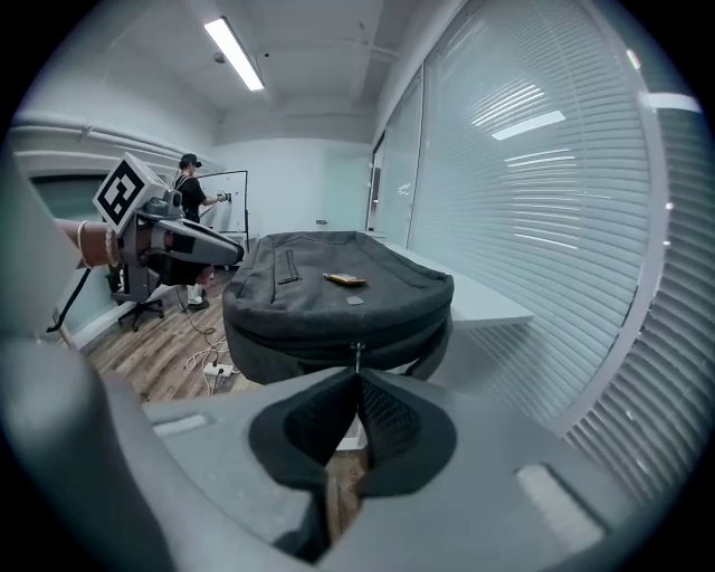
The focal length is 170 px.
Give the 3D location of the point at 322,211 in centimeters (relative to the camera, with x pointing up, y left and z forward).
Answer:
(131.9, 67.2, 284.7)

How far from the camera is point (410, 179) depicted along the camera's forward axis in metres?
1.067

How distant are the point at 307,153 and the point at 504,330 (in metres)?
3.464

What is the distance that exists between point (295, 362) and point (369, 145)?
3.509 meters

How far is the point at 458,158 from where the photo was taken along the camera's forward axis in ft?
1.894

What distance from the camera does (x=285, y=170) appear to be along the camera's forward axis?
250.4cm

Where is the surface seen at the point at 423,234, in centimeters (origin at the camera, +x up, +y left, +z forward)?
(29.4, -37.2, 91.5)

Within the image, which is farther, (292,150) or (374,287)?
(292,150)

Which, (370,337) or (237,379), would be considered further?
(237,379)

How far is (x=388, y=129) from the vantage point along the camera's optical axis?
1.641 metres

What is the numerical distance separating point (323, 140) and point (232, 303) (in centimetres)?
347.7

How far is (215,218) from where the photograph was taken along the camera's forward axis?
79.65 inches

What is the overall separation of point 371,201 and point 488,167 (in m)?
2.639

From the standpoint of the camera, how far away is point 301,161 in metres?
2.488

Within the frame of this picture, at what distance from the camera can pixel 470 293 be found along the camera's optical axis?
0.382 metres

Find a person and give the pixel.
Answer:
(192, 190)

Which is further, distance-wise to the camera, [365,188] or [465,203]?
[365,188]

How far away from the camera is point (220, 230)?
6.926 ft
